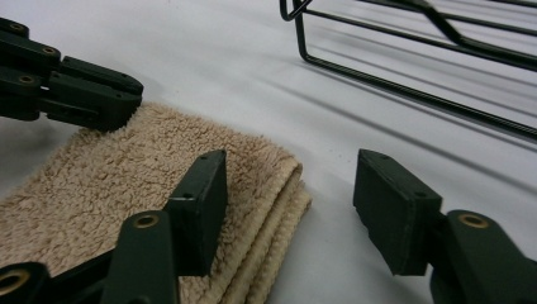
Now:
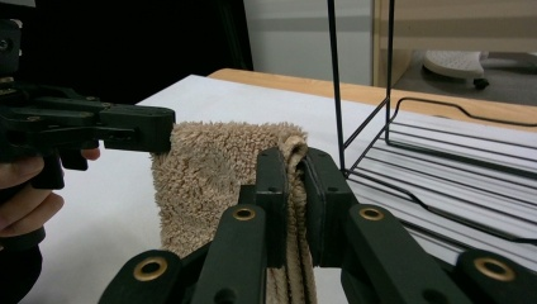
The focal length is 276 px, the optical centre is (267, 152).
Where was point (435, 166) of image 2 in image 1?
[455, 0]
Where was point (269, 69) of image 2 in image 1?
out of view
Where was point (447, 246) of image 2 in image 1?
[464, 123]
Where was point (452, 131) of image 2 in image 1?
out of view
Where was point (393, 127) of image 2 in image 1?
out of view
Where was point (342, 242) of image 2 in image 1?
on the gripper
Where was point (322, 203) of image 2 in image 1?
on the gripper
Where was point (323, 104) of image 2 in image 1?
out of view
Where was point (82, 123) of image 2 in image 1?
moved
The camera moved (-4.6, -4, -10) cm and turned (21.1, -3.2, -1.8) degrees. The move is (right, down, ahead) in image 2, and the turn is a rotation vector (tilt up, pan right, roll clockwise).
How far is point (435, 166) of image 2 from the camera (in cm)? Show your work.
Match in image 1: (455, 0)
Lens distortion: small
Without the rotation = (455, 0) rotated by (-21.1, 3.2, 1.8) degrees = (458, 117)
Shift in y = 117 - 166 = -49 px
Pixels from centre = 117 - 152 = -35 px
Depth = (focal length * move down - pixels from centre * move ahead) / shift = (276 * (-4) - (-35) * (-10)) / (-49) = (-1104 - 350) / (-49) = -1454 / (-49) = 29.7 cm
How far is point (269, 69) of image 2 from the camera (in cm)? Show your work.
Match in image 1: out of view, so can't triangulate
Estimated depth ~ 180.5 cm
